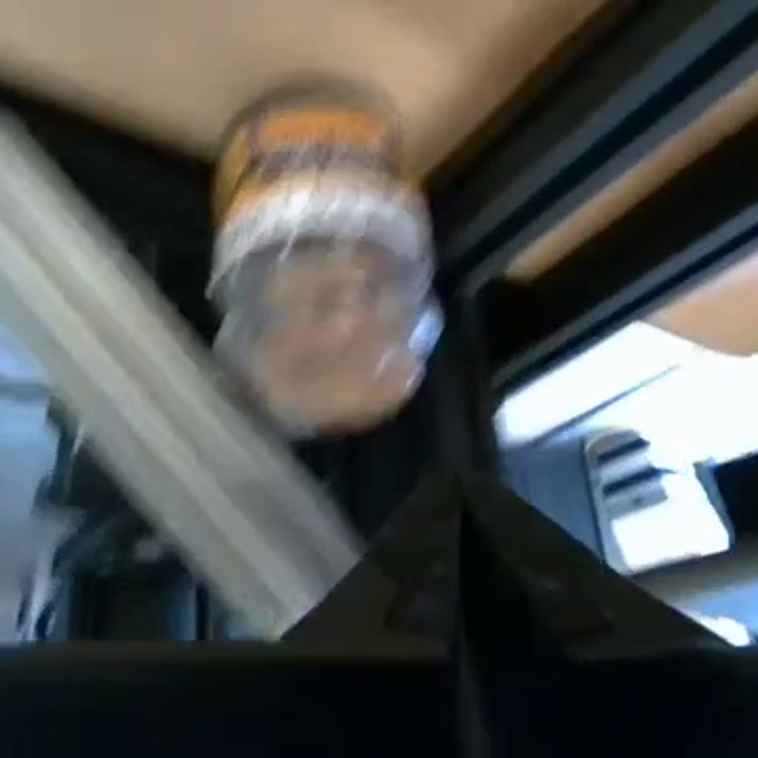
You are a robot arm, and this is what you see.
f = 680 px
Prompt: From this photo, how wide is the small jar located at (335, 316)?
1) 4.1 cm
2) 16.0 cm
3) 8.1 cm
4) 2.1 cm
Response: 1) 4.1 cm

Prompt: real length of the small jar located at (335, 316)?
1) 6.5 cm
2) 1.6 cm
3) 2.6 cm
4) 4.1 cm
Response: 1) 6.5 cm

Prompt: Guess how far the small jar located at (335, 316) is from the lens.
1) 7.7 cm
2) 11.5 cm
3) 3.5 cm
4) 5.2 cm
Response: 2) 11.5 cm

